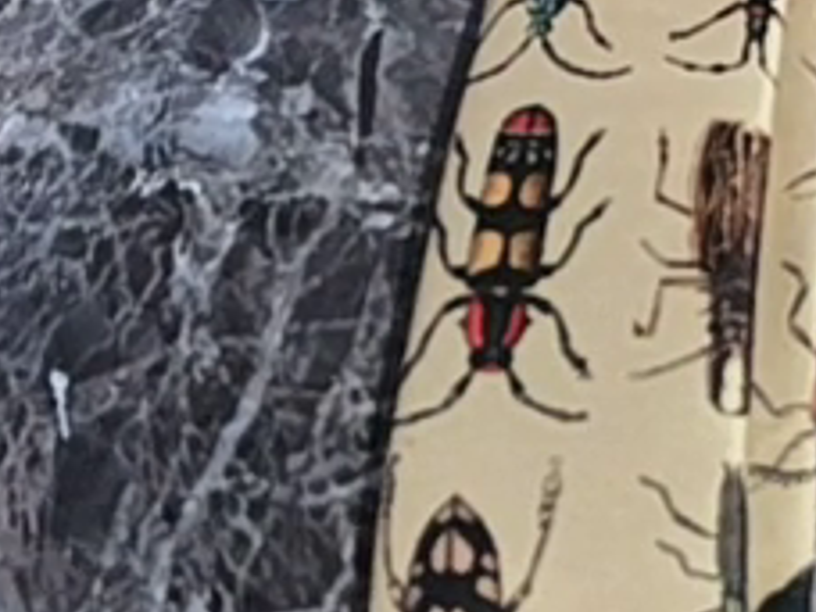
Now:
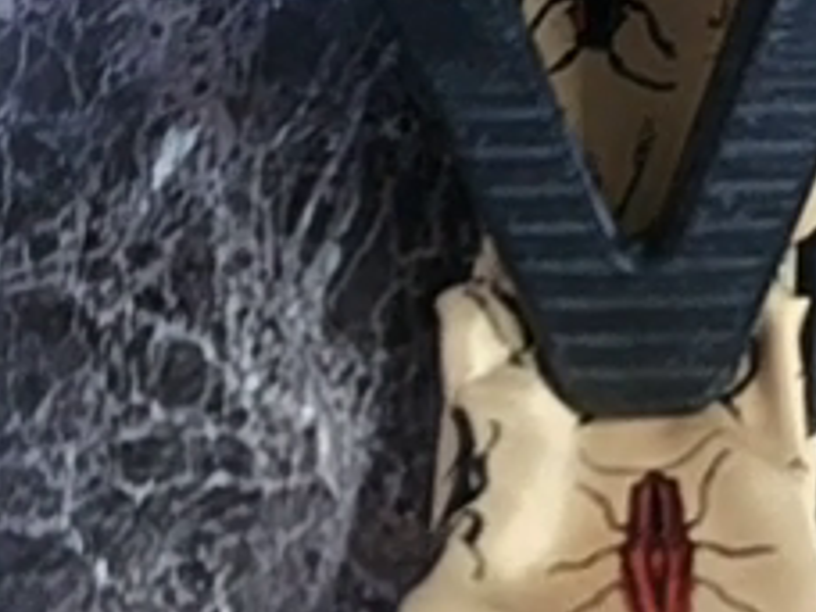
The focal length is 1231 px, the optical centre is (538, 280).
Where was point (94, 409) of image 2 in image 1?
out of view
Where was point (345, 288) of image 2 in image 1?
out of view
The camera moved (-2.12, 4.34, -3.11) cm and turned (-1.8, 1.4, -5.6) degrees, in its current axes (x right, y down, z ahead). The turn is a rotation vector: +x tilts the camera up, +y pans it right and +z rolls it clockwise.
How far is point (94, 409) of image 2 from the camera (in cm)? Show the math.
Same point in image 1: out of view, so can't triangulate
Depth ≈ 12.7 cm
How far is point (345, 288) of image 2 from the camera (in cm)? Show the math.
Same point in image 1: out of view, so can't triangulate
Depth ≈ 13.5 cm
